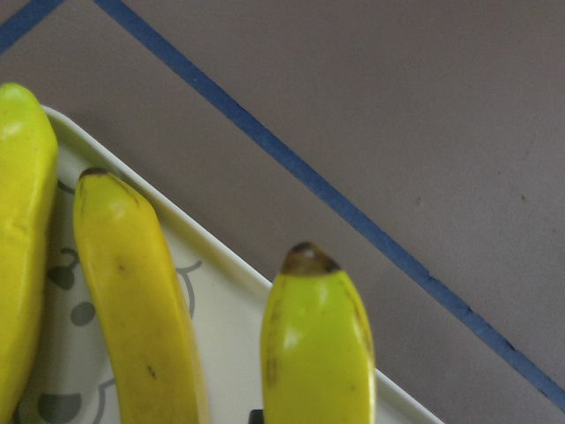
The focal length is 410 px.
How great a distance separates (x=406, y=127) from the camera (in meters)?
0.234

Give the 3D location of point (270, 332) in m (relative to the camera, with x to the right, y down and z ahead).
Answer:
(-0.004, 0.034, 0.118)

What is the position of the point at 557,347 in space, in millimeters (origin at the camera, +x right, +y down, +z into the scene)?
(160, 78, 238)

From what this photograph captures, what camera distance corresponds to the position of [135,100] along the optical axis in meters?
0.198

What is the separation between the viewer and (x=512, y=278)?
23.7 cm

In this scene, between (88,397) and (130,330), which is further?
(88,397)

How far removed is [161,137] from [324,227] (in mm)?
93

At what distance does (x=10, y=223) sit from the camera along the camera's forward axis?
0.479ft

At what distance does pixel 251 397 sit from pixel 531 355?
6.38 inches

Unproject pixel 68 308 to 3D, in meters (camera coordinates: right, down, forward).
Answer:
(-0.092, 0.041, 0.176)

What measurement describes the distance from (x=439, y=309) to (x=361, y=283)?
0.156 feet

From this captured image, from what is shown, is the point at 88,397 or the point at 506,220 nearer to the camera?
the point at 88,397

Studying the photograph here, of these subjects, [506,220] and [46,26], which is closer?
[46,26]

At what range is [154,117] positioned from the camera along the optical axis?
0.199 m

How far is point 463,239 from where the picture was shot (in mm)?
233

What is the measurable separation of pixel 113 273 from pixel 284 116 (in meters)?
0.117

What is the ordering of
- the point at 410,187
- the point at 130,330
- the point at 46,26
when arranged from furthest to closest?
the point at 410,187
the point at 46,26
the point at 130,330

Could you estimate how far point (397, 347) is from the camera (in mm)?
213

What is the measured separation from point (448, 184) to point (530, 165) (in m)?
0.061

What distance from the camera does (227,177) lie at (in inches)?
8.03

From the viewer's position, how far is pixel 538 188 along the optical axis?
0.824ft

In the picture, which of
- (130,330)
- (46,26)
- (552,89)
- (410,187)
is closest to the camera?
(130,330)

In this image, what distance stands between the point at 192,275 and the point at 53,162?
0.246ft
